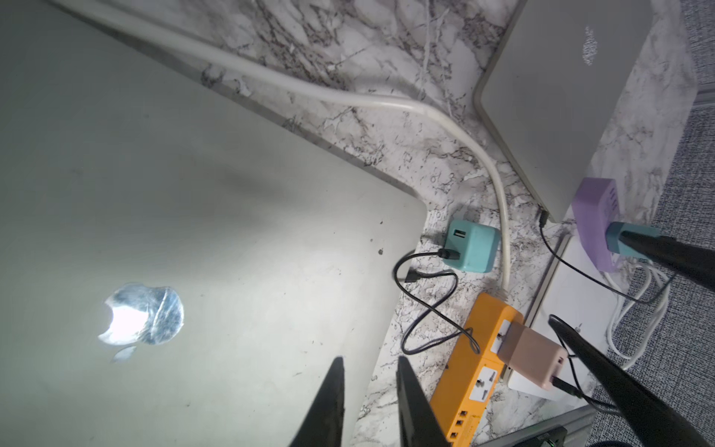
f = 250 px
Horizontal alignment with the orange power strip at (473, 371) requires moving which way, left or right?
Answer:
Right.
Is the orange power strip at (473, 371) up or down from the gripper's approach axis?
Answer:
Down.
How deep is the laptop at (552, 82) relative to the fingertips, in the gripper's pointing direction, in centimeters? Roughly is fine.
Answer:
Around 21 cm.
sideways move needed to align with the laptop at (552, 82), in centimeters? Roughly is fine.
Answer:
18 cm right.
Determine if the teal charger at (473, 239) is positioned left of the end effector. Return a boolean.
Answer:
False
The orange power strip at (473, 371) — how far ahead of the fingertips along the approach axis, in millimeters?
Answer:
Around 95 mm.
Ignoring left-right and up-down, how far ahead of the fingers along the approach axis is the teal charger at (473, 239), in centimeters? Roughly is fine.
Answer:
Around 12 cm.
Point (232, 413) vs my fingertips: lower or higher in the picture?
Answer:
Lower.
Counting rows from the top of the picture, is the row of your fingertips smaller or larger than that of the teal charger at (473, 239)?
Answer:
Larger.
